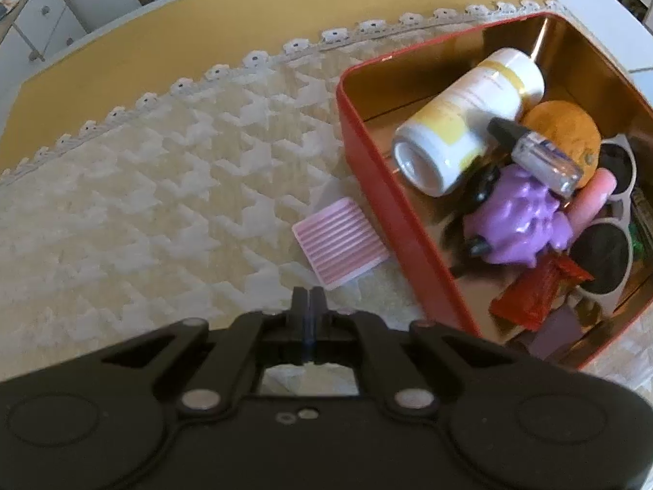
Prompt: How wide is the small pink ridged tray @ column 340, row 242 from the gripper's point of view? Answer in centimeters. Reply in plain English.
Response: Somewhere near 4.2cm.

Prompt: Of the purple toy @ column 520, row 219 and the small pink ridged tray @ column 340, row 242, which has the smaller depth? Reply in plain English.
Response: The purple toy is closer to the camera.

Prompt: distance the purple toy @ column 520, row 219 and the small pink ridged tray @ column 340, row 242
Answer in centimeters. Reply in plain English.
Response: I get 10.1cm.

